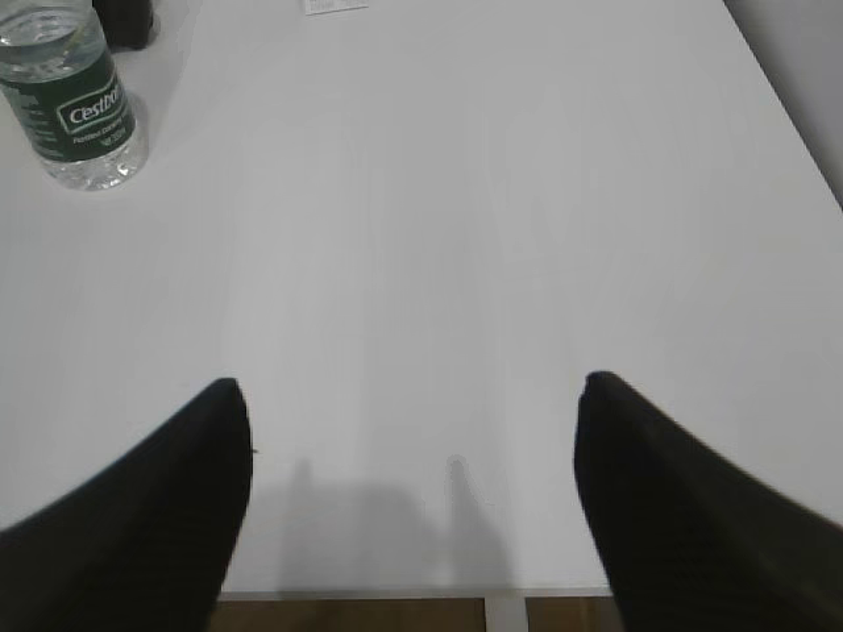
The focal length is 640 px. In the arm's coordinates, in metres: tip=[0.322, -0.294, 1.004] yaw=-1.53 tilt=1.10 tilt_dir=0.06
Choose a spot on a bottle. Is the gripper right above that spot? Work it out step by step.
Bottle: at (59, 82)
Spot straight below the gripper: (423, 629)
Offset right in the image ≈ -0.173 m
Offset up in the image ≈ 0.226 m
Image right, in the arm's axes = (cos(yaw), sin(yaw)) = (cos(-1.53), sin(-1.53)) = (0.041, -0.999)
Image up, in the arm's axes = (-sin(yaw), cos(yaw)) = (0.999, 0.041)
Move = offset right × image right + offset up × image up = -0.173 × (0.041, -0.999) + 0.226 × (0.999, 0.041) = (0.219, 0.182) m
New position = tip + move = (0.322, -0.294) + (0.219, 0.182) = (0.541, -0.112) m
Distance to move = √(0.219² + 0.182²) = 0.285 m
Lined up (within 0.02 m)? 0.285 ≥ 0.02, so no
